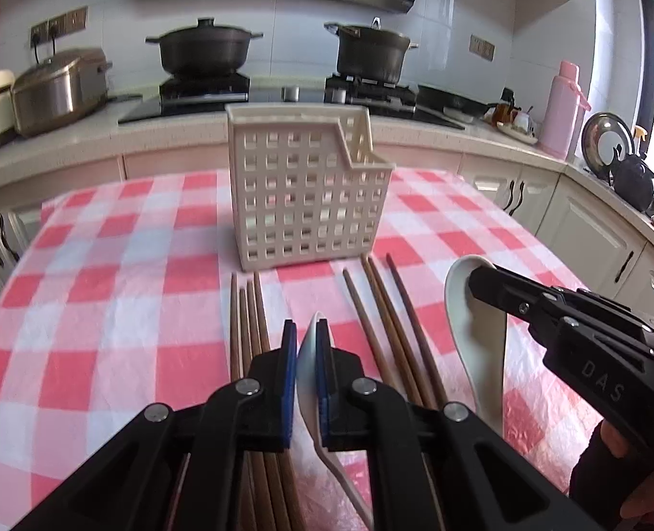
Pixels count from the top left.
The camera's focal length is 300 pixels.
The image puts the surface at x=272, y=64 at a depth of 852 millimeters.
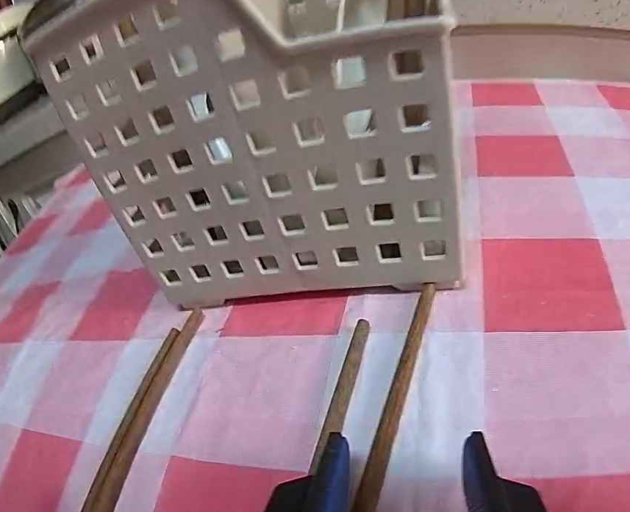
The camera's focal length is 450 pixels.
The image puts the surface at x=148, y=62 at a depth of 139 millimeters.
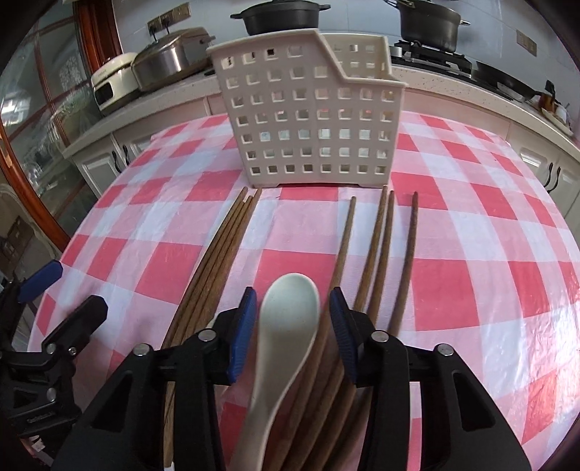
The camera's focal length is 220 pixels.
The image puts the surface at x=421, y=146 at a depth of 259 millimeters.
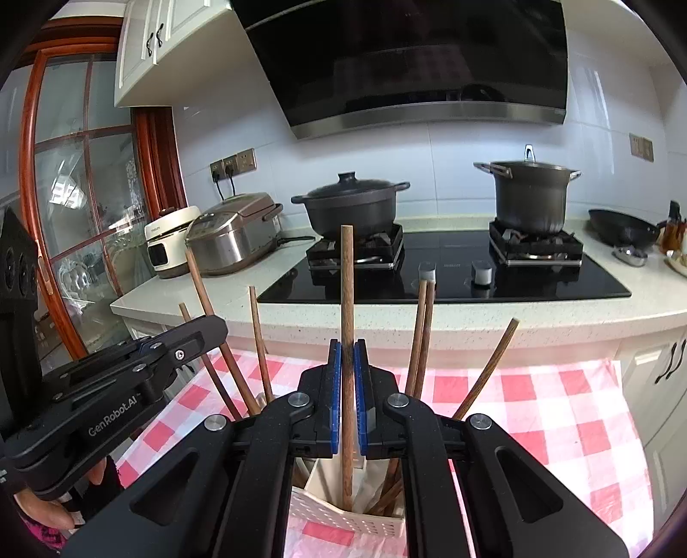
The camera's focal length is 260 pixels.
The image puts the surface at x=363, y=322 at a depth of 416 millimeters.
